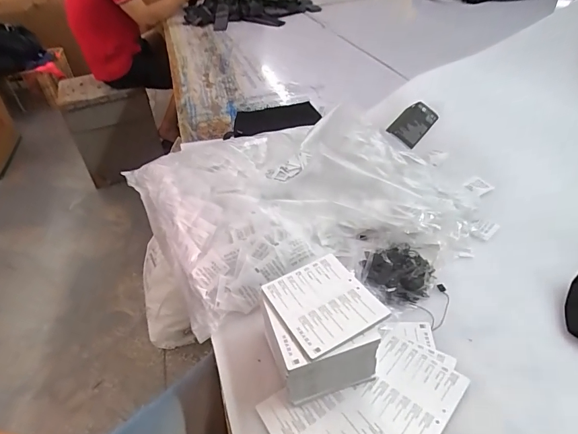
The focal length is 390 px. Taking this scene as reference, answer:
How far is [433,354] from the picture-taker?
40.9 centimetres

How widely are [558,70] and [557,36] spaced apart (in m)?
0.074

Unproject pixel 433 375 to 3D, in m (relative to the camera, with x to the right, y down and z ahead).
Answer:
(0.146, 0.160, 0.393)

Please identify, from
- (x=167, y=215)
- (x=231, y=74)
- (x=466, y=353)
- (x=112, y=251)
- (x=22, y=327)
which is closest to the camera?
(x=466, y=353)

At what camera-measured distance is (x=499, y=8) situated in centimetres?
212.0

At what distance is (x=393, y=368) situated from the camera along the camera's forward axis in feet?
1.315

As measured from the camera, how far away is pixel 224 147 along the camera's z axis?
68.3 cm

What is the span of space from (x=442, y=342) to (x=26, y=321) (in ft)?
5.285

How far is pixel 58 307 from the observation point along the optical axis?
1.476 m

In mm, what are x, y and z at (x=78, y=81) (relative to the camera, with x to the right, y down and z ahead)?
(-1107, -709, 2015)

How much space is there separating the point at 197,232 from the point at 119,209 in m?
1.656

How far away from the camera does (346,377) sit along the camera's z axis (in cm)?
37.7

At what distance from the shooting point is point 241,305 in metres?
0.460

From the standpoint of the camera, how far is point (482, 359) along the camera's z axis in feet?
1.345

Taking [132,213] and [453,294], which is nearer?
[453,294]

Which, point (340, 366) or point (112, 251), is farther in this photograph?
point (112, 251)

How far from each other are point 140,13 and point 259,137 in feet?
4.734

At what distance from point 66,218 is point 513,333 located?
83.37 inches

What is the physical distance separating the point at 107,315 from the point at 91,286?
0.634ft

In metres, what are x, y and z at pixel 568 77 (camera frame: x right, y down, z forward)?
(0.600, -0.298, 0.837)

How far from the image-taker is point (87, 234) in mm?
1916

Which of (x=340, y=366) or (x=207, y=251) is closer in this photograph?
(x=340, y=366)

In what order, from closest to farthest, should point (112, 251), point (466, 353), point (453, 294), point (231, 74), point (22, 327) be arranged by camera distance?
point (466, 353) → point (453, 294) → point (231, 74) → point (22, 327) → point (112, 251)
